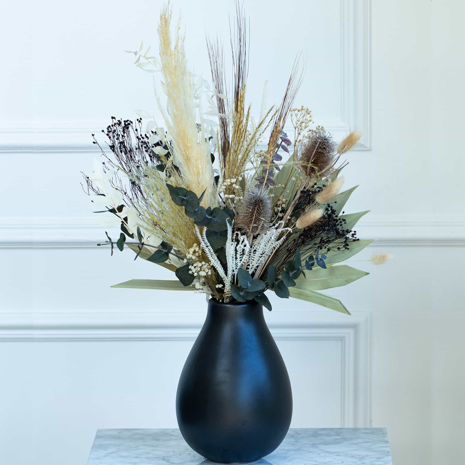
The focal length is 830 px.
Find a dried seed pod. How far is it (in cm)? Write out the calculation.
Position in the image: (317, 154)
Edge pixels: (307, 176), (327, 132)
Span in the image = √((327 - 307)² + (176 - 132)²) = 48 px
True span ≈ 6.8 cm
Depth = focal length · true span / span in the image = 830 · 6.8 / 48 = 117.6 cm
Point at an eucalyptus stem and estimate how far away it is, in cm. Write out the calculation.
Position in the image: (144, 245)
Edge pixels: (97, 244), (191, 263)
Span in the image = √((191 - 97)² + (263 - 244)²) = 96 px
True span ≈ 13.8 cm
Depth = focal length · true span / span in the image = 830 · 13.8 / 96 = 119.3 cm
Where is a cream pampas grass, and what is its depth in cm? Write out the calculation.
Position in the image: (183, 114)
Edge pixels: (162, 8), (206, 206)
Span in the image = √((206 - 162)² + (206 - 8)²) = 203 px
True span ≈ 28.0 cm
Depth = focal length · true span / span in the image = 830 · 28.0 / 203 = 114.5 cm
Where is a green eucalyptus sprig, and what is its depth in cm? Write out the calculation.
Position in the image: (291, 273)
Edge pixels: (269, 287), (323, 254)
Span in the image = √((323 - 269)² + (287 - 254)²) = 63 px
True span ≈ 9.3 cm
Depth = focal length · true span / span in the image = 830 · 9.3 / 63 = 122.5 cm
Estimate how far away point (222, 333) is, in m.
1.259
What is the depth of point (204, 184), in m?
1.170
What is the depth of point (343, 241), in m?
1.267
